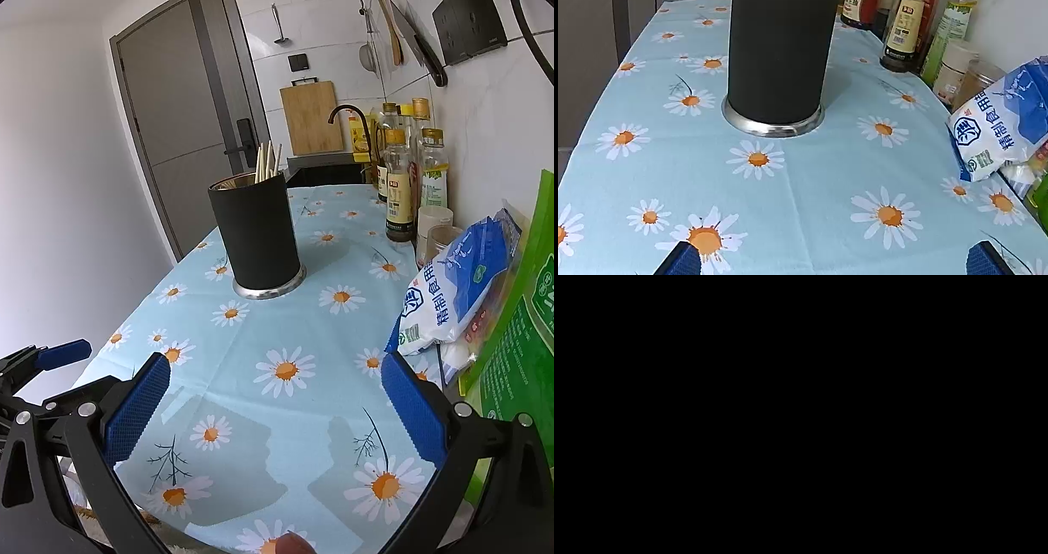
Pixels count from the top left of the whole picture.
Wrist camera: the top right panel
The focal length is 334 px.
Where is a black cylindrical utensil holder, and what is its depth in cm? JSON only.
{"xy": [779, 52], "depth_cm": 29.6}
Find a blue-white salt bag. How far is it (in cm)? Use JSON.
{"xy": [1013, 117], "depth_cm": 34.6}
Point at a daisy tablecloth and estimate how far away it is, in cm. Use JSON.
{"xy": [813, 202], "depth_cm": 28.3}
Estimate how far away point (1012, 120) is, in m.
0.346
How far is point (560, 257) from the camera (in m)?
0.181
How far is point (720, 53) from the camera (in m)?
0.485
